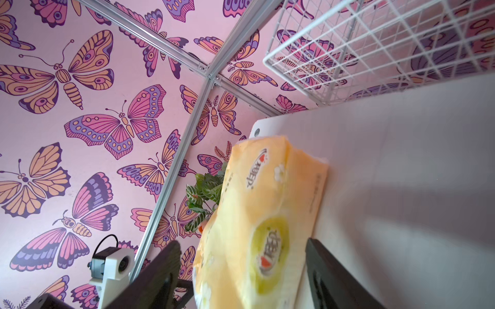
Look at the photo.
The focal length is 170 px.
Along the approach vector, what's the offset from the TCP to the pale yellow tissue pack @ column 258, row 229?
0.9 cm.

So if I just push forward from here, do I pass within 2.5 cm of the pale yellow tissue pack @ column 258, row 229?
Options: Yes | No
Yes

